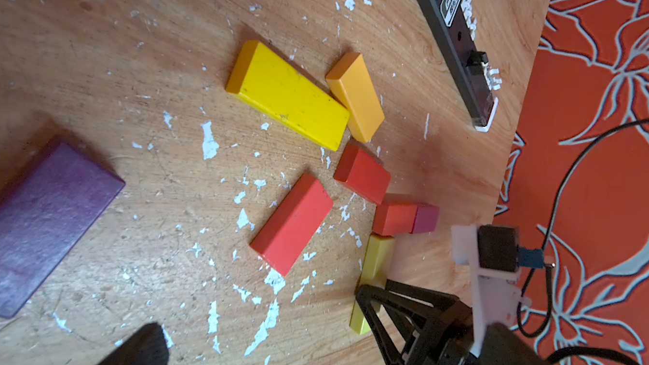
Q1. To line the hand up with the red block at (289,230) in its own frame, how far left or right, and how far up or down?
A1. The in-plane displacement from the gripper axis to the red block at (289,230) amounts to 21 mm left and 50 mm down.

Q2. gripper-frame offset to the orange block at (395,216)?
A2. In the end effector's own frame, reaching the orange block at (395,216) takes a move of 72 mm right, 104 mm down and 195 mm forward.

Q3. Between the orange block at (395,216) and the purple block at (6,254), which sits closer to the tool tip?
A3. The closer one is the purple block.

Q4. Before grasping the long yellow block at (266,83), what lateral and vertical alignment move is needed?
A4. Move the gripper 30 mm left and 40 mm up.

